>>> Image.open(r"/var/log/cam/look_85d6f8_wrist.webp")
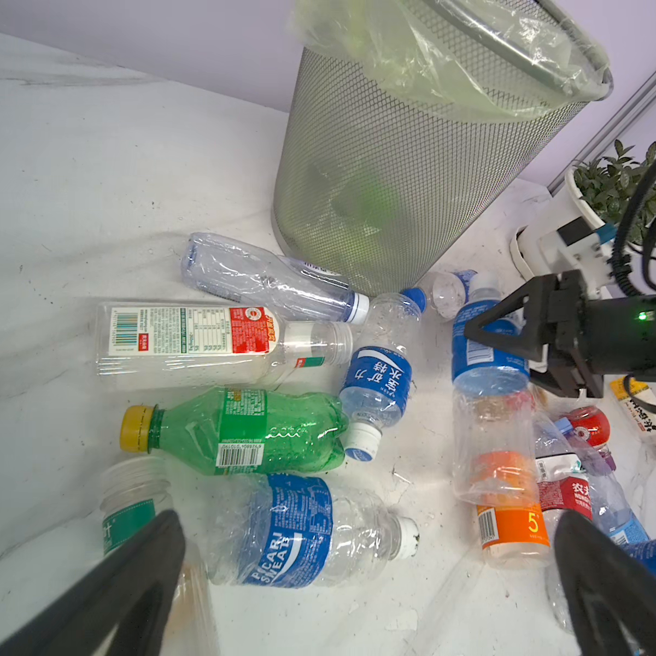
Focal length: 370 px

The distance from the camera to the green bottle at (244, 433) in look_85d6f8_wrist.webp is 0.26 metres.
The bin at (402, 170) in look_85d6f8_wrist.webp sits 0.30 metres from the camera.
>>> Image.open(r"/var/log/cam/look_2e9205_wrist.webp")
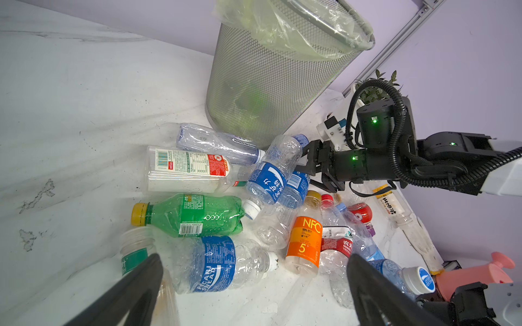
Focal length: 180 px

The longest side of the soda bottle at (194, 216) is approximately 0.16 metres.
